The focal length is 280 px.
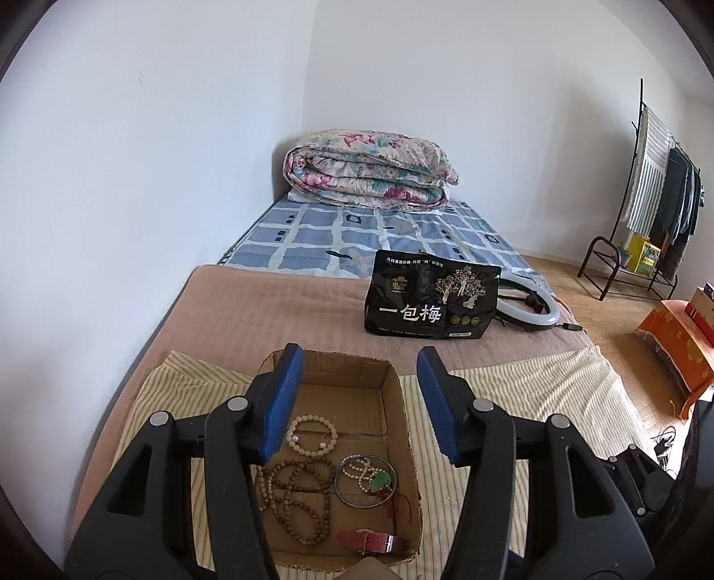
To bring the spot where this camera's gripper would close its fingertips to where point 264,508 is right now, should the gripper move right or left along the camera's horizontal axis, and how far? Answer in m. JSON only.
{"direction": "left", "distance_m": 0.096}

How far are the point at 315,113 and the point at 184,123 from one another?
114.2 cm

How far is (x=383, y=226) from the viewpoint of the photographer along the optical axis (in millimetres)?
969

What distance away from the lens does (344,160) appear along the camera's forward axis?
103.9cm

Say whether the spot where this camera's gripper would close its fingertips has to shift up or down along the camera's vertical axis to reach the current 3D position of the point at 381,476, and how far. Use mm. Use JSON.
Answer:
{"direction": "down", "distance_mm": 187}

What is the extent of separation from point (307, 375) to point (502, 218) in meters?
1.77

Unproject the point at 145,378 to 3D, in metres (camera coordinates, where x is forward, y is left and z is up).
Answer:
(0.308, 0.325, -0.148)

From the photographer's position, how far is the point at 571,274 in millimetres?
1637

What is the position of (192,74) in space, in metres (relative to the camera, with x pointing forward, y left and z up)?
(0.346, 0.322, 0.402)

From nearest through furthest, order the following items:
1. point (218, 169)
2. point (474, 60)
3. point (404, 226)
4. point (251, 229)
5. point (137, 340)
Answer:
point (137, 340) → point (218, 169) → point (251, 229) → point (404, 226) → point (474, 60)

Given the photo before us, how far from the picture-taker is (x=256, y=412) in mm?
75

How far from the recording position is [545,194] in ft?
5.06

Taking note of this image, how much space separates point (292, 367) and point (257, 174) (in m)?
0.93

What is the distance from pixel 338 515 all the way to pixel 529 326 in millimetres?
520

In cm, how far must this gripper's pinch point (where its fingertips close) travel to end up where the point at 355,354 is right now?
31.6

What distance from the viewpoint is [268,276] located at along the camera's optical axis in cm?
58.6

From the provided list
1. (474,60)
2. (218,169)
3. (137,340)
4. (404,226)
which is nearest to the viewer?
(137,340)

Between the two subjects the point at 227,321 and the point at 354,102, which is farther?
the point at 354,102

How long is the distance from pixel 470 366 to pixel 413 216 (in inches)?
32.48

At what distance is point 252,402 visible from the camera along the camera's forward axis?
0.258 feet

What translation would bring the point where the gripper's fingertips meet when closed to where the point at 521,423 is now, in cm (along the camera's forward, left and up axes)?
(-6.5, -5.1, -0.9)

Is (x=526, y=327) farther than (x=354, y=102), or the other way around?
(x=354, y=102)

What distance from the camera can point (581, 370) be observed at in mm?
408

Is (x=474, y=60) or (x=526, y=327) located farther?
(x=474, y=60)

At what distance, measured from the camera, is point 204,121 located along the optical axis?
457mm

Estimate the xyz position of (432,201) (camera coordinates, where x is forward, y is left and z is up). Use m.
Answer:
(1.147, -0.326, 0.350)

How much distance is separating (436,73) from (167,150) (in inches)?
58.35
